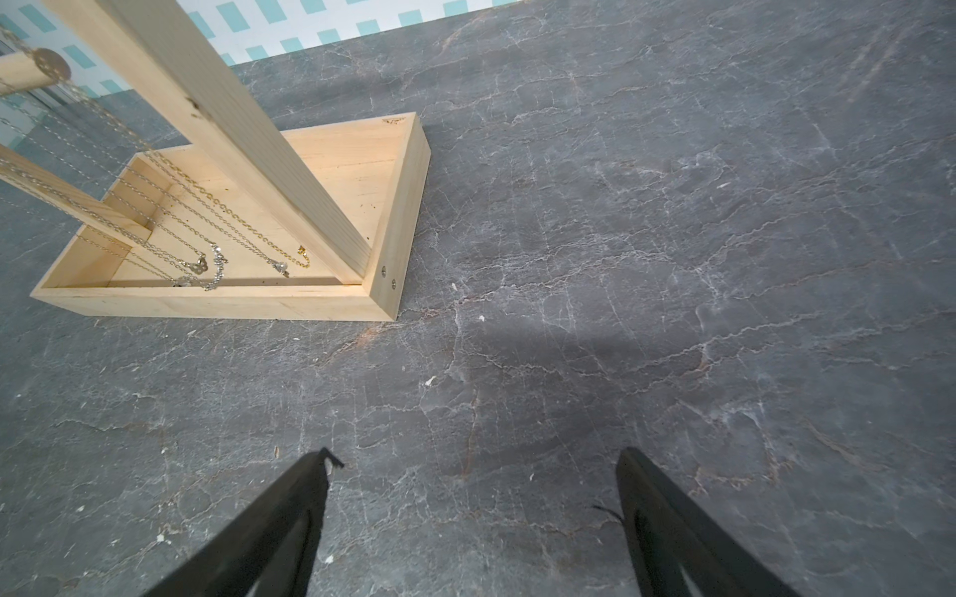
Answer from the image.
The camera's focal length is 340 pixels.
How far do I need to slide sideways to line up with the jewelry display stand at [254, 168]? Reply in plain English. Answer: Measured sideways from the fingers, the position of the jewelry display stand at [254, 168] is 90mm to the left.
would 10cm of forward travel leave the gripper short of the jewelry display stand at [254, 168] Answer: No
